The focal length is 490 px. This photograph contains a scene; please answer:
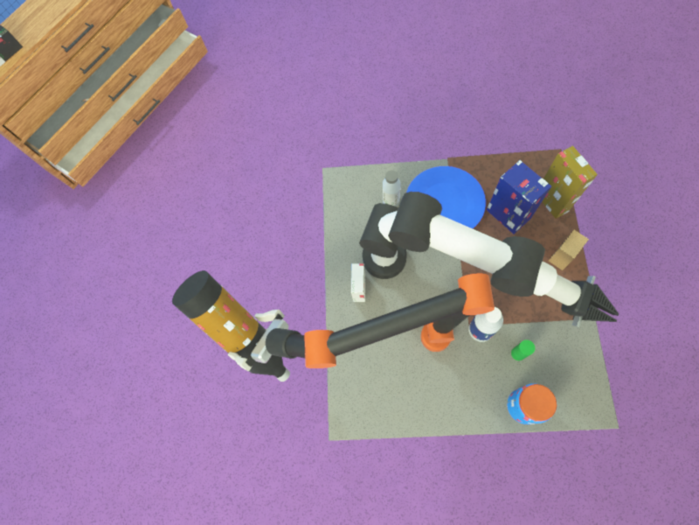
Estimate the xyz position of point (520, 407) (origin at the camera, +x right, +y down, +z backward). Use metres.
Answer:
(0.350, 0.296, -1.013)

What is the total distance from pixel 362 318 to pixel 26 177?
200.4 cm

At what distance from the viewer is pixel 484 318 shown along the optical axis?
105.0cm

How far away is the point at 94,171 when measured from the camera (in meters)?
2.147

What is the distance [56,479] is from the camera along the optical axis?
186.2 centimetres

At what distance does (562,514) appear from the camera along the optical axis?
1.702 metres

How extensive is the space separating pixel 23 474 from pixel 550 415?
76.04 inches

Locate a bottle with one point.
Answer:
(224, 320)

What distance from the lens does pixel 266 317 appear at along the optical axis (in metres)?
1.018

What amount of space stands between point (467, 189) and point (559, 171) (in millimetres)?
235

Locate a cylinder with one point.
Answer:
(522, 350)

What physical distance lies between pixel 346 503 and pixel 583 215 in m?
1.479

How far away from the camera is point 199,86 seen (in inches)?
96.46

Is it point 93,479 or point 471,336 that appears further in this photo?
point 93,479

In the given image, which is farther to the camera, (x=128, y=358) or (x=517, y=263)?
(x=128, y=358)

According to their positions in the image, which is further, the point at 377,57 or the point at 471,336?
the point at 377,57

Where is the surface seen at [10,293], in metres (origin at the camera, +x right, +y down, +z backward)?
(-1.469, 0.134, -2.139)

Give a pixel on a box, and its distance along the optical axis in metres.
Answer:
(568,249), 1.135 metres

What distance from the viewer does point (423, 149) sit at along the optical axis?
223.6 cm

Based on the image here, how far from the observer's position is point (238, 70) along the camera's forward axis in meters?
2.466
